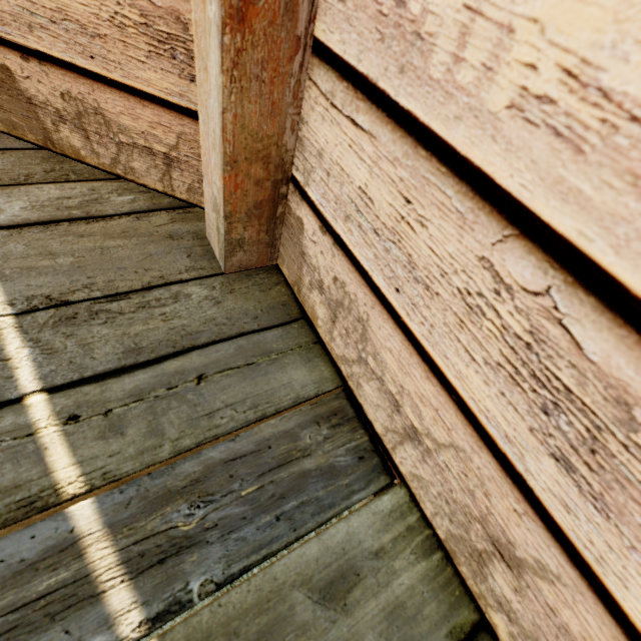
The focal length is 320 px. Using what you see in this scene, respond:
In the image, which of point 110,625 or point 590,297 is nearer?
point 590,297

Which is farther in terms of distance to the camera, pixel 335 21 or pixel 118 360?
pixel 118 360

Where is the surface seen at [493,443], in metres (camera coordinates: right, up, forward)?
(0.25, -0.18, 0.47)

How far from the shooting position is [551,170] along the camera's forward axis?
1.05 ft

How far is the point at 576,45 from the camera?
0.28 m

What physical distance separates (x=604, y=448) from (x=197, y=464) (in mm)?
637

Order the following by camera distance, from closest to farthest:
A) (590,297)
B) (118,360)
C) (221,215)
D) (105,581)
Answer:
(590,297)
(105,581)
(118,360)
(221,215)

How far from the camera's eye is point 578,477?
38 centimetres

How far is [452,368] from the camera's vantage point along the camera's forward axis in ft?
1.64

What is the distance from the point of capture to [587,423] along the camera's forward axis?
0.35m

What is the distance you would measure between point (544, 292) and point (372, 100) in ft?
1.26

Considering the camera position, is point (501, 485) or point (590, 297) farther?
point (501, 485)

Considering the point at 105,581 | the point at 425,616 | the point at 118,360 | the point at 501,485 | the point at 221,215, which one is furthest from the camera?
the point at 221,215

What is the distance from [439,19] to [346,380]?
0.67 meters

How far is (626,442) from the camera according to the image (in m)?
0.33

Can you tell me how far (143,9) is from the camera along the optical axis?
2.38 feet

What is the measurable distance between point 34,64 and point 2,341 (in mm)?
791

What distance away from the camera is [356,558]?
23.5 inches

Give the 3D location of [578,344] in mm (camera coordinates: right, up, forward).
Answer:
(274, -25, 340)

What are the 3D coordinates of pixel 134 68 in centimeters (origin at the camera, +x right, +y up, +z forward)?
(-48, 65, 82)

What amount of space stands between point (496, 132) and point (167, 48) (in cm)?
83

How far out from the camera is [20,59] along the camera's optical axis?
89 centimetres

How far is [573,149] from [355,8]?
0.40 metres
